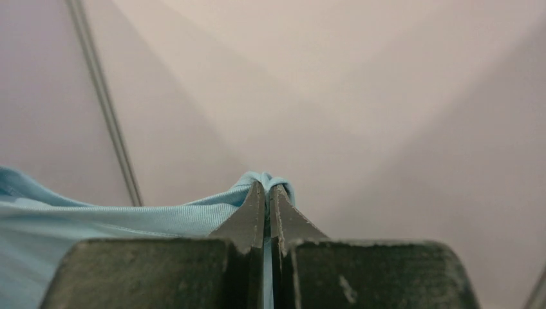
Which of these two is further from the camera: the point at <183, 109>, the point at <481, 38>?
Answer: Of the point at <183, 109> and the point at <481, 38>, the camera is farther from the point at <183, 109>.
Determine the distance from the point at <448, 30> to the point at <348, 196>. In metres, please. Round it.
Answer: The actual distance between the point at <448, 30> and the point at <348, 196> is close to 0.42 meters.
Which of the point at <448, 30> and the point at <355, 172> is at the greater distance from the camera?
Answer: Ranking the point at <448, 30> and the point at <355, 172> by depth, the farther comes out as the point at <355, 172>.
